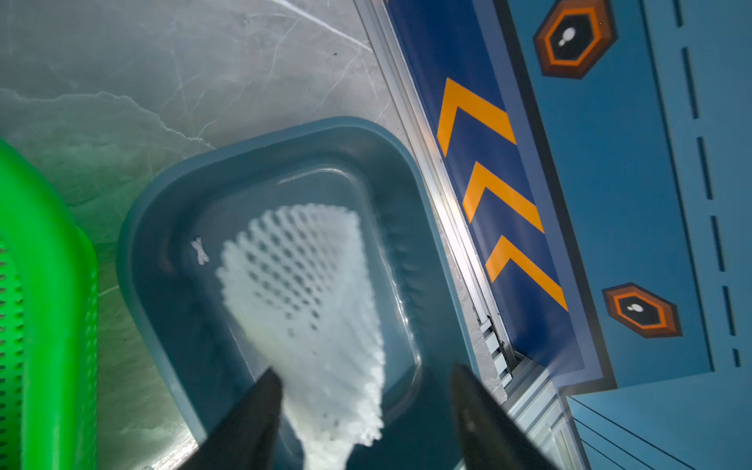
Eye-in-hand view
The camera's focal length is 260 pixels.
Q: what's the side-to-side gap from the fingers to the pale-green holed bin located at (58, 356)
1: right by 97 mm
2: left by 97 mm
A: 2
Q: The pale-green holed bin located at (58, 356) — depth?
1: 82 mm
2: 157 mm
A: 1
Q: Find how much the pale-green holed bin located at (58, 356) is above or below the end effector axis, per the wrist camera. In mm, please.
A: Up by 18 mm
